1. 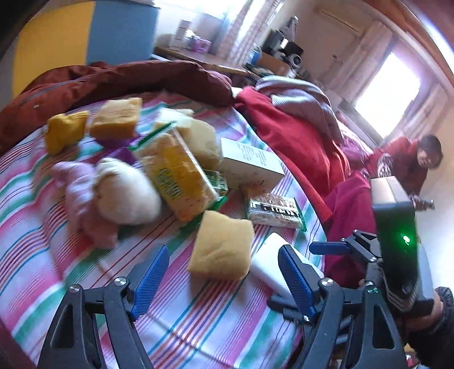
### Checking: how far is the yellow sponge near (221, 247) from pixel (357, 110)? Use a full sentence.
The distance of the yellow sponge near (221, 247) from pixel (357, 110) is about 273.9 centimetres.

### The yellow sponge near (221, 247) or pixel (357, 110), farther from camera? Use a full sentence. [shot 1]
When the yellow sponge near (221, 247) and pixel (357, 110) are compared by camera distance, the farther is pixel (357, 110).

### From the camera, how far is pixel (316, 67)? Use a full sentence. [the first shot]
Pixel (316, 67) is at a depth of 151.6 centimetres.

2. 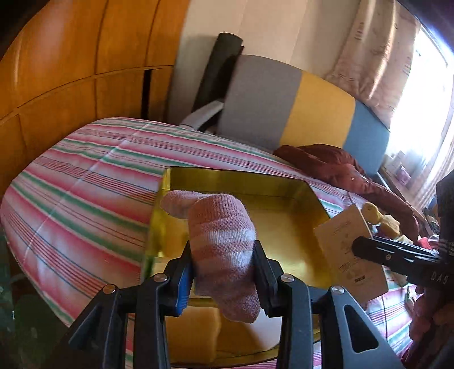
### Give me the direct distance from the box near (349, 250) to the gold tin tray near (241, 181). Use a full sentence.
As the crow flies, the box near (349, 250) to the gold tin tray near (241, 181) is 22.2 centimetres.

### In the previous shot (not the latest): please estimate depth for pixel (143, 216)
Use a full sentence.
The picture puts pixel (143, 216) at a depth of 13.3 centimetres.

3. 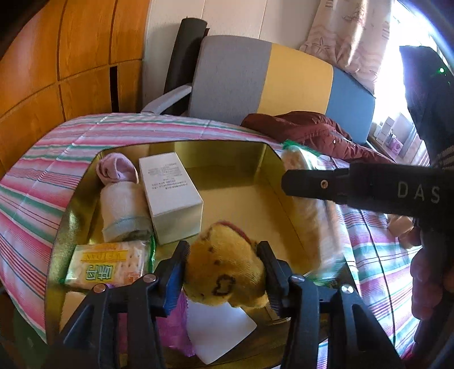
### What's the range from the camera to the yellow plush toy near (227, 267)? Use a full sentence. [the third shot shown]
Relative to the camera, the yellow plush toy near (227, 267) sits at a depth of 8.2 centimetres.

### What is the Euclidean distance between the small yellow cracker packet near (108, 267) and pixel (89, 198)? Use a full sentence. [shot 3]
The distance from the small yellow cracker packet near (108, 267) to pixel (89, 198) is 11.7 centimetres.

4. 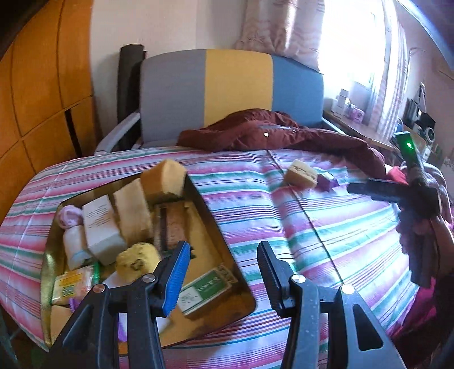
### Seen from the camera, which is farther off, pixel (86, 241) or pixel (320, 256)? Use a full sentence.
In terms of distance to the camera, between pixel (86, 241) and pixel (320, 256) the larger belongs to pixel (320, 256).

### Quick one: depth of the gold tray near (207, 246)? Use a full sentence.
The camera sees the gold tray near (207, 246) at a depth of 24.8 centimetres.

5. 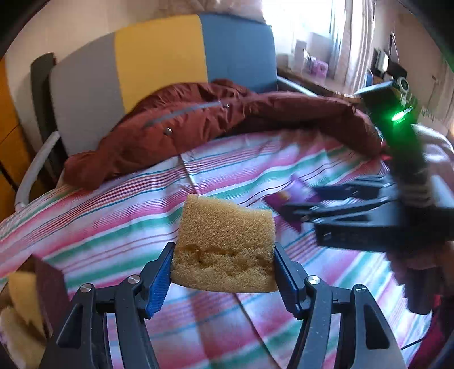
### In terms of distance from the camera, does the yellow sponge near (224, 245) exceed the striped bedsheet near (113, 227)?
No

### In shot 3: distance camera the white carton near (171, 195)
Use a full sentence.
The distance from the camera to the white carton near (171, 195) is 16.2 centimetres.

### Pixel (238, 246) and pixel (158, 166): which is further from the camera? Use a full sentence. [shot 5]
Seen from the camera, of pixel (238, 246) and pixel (158, 166) the further one is pixel (158, 166).

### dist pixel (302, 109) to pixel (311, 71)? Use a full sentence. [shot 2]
The real-world distance between pixel (302, 109) and pixel (311, 71) is approximately 39.9 centimetres.

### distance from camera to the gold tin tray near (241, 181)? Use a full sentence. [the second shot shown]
The gold tin tray near (241, 181) has a depth from the camera of 31.7 centimetres.

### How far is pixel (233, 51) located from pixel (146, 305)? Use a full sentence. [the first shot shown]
Pixel (146, 305) lies at a distance from pixel (233, 51) of about 156.7 centimetres.

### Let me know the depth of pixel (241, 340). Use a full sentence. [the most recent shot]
By my estimate, pixel (241, 340) is 11.9 centimetres from the camera.

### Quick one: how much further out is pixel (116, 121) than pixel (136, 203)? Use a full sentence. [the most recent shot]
The distance from the camera to pixel (116, 121) exceeds that to pixel (136, 203) by 39.4 centimetres.

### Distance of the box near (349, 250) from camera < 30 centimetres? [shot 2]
Yes

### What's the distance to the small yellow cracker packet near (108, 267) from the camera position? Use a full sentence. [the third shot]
The z-distance from the camera to the small yellow cracker packet near (108, 267) is 11.9 centimetres.

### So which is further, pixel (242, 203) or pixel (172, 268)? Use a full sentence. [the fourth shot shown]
Ranking pixel (242, 203) and pixel (172, 268) by depth, the farther comes out as pixel (242, 203).

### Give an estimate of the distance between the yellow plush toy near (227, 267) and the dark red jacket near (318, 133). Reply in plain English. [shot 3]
Straight-line distance, the yellow plush toy near (227, 267) to the dark red jacket near (318, 133): 40.5 centimetres.

